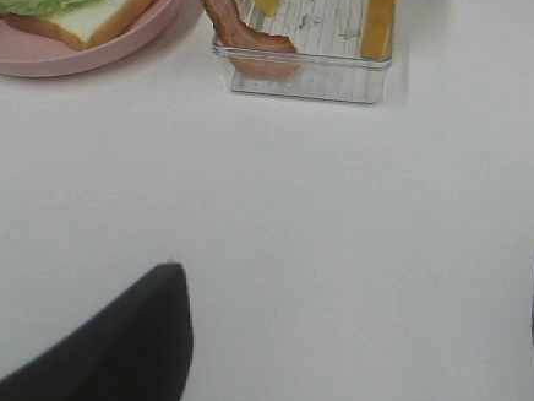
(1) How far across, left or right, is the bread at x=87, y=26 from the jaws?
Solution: left: 19.8 centimetres
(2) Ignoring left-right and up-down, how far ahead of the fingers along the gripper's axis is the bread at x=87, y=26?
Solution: roughly 38.0 centimetres
